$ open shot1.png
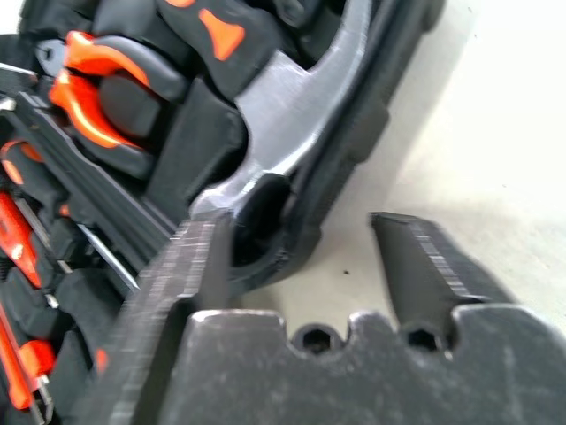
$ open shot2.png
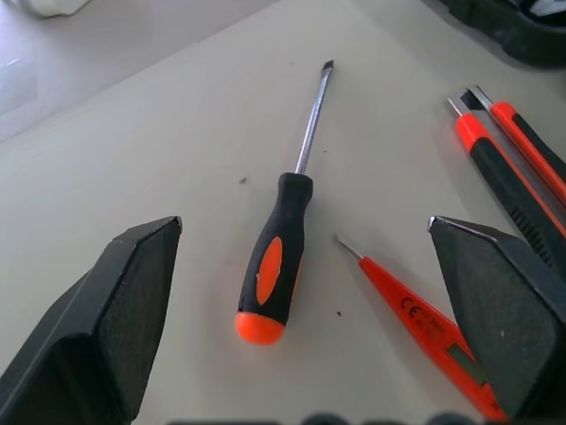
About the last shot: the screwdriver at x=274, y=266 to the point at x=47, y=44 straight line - 0.243 meters
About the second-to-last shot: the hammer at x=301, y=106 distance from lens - 0.108 meters
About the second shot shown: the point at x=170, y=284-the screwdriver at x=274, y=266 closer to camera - the point at x=170, y=284
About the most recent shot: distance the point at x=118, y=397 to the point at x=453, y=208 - 0.153 meters
